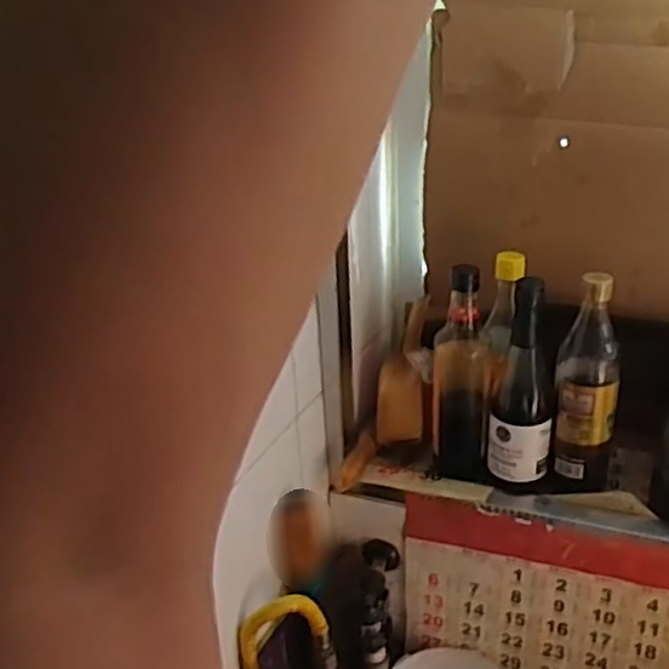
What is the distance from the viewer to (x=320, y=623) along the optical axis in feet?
2.318

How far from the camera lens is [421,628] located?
33.54 inches

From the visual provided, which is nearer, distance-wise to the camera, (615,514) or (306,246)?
(306,246)

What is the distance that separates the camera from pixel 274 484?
2.349 ft

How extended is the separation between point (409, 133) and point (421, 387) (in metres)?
0.284

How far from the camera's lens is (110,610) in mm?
141

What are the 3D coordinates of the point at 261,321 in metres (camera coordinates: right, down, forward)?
(-0.015, -0.003, 0.167)

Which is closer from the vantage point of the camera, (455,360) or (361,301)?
(455,360)

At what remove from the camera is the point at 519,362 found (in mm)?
751

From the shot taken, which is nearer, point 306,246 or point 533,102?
point 306,246

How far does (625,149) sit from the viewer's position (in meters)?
0.749

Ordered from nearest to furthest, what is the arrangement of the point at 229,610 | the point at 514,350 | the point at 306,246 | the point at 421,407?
the point at 306,246, the point at 229,610, the point at 514,350, the point at 421,407

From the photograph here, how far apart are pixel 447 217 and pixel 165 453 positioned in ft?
2.410

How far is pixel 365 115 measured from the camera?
18.0 cm

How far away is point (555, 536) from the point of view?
72.7cm

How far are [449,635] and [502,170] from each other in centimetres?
53.6

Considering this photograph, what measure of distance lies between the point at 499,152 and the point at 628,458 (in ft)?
1.261

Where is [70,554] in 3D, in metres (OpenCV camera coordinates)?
(-0.045, 0.039, 0.139)

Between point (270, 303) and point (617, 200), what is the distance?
691 mm

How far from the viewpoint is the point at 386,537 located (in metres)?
0.832

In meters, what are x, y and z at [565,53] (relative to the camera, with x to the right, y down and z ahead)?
(0.234, -0.284, 0.740)

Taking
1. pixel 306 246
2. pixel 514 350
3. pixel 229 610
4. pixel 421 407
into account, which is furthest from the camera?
pixel 421 407

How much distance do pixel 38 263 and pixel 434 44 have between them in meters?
0.718
